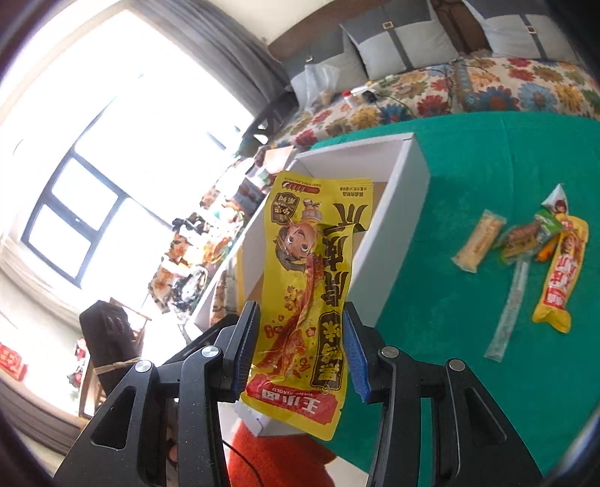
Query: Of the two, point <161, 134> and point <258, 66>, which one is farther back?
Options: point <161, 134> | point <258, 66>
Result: point <161, 134>
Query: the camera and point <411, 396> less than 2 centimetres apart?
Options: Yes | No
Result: No
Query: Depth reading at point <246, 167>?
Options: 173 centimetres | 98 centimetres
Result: 98 centimetres
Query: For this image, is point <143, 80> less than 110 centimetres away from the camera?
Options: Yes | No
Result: No
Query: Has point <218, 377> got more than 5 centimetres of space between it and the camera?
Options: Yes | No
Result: Yes
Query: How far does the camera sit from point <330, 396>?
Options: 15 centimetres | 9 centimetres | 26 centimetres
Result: 9 centimetres
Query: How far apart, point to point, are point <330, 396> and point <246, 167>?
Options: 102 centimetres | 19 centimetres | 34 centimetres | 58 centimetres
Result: 102 centimetres
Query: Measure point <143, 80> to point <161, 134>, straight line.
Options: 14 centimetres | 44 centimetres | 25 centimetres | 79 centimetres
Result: 79 centimetres
